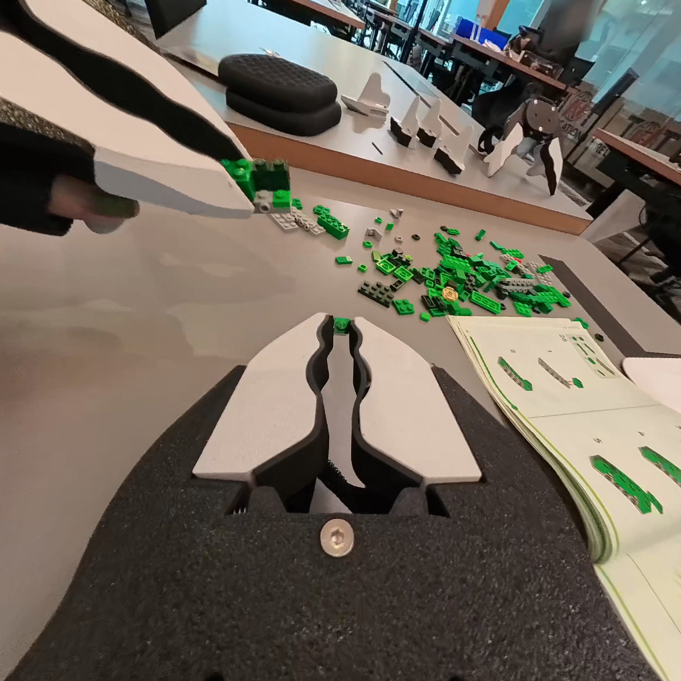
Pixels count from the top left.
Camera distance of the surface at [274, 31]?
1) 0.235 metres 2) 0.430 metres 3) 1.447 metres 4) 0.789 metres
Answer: 4)
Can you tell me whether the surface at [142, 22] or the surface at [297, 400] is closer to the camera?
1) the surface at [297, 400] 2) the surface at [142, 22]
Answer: 1)
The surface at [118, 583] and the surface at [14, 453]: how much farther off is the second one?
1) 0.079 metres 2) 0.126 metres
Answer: 1)
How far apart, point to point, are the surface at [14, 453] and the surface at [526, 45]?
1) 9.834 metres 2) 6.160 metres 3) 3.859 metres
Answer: 3)
